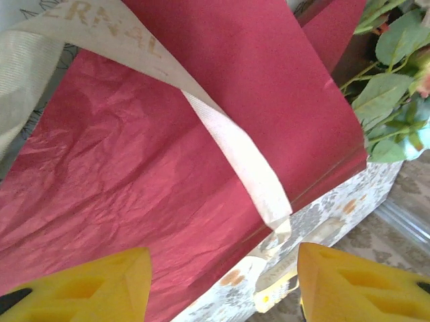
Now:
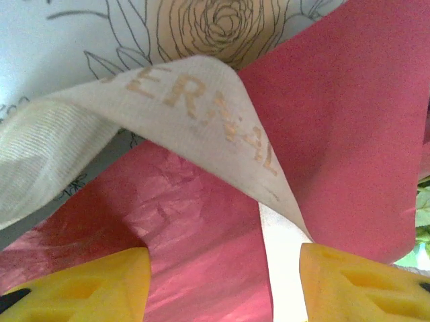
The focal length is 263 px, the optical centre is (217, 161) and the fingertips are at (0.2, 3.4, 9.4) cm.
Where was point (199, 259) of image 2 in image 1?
[165, 154]
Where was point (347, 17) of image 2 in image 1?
out of view
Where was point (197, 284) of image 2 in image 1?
[175, 180]
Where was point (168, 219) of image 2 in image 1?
[121, 120]
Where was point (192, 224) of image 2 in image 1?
[142, 121]
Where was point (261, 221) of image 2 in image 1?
[197, 113]
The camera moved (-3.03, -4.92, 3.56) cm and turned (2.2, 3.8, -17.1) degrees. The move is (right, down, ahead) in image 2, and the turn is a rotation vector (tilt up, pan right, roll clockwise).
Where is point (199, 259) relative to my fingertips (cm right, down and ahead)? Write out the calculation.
Same point in image 1: (165, 154)
Lens distortion: small
With the camera's turn undone = (165, 154) rotated by (-2.2, -3.8, 17.1) degrees = (150, 146)
Shift in y = 146 − 259 = -113 px
Pixels from centre = 146 − 161 = -15 px
Depth = (focal length × move down − pixels from centre × move ahead) ÷ shift = (263 × (-4.92) − (-15) × 3.56) ÷ (-113) = (-1293.96 − (-53.4)) ÷ (-113) = -1240.56 ÷ (-113) = 11.0 cm
Right of the camera = (x − centre x) × depth ÷ focal length = (199 − 217) × 11.0 ÷ 263 = -0.8 cm
Down from the camera = (y − centre y) × depth ÷ focal length = (259 − 161) × 11.0 ÷ 263 = 4.1 cm
Offset = (right, down, depth) − fingertips = (-0.8, 4.1, 11.0) − (0.2, 3.4, 9.4) = (-1.0, 0.7, 1.6) cm
Would the fingertips close on that exact spot? maybe
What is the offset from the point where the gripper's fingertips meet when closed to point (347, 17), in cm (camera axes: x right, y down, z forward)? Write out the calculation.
Same point in image 1: out of view, so can't triangulate
Estimated depth ≈ 7.7 cm
Right of the camera = (x − centre x) × depth ÷ focal length = (347 − 217) × 7.7 ÷ 263 = 3.8 cm
Down from the camera = (y − centre y) × depth ÷ focal length = (17 − 161) × 7.7 ÷ 263 = -4.2 cm
Offset = (right, down, depth) − fingertips = (3.8, -4.2, 7.7) − (0.2, 3.4, 9.4) = (3.6, -7.6, -1.7) cm
Would the fingertips close on that exact spot? no
